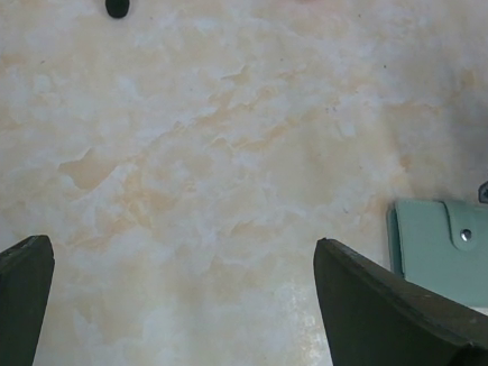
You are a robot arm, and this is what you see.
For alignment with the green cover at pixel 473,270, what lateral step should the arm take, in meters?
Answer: right 0.225
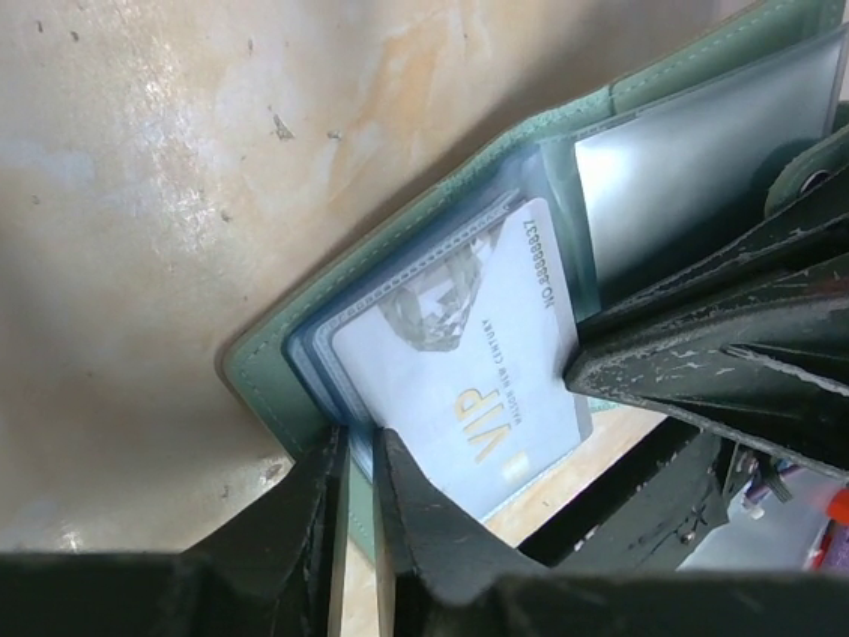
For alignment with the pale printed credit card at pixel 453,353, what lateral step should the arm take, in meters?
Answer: right 0.022
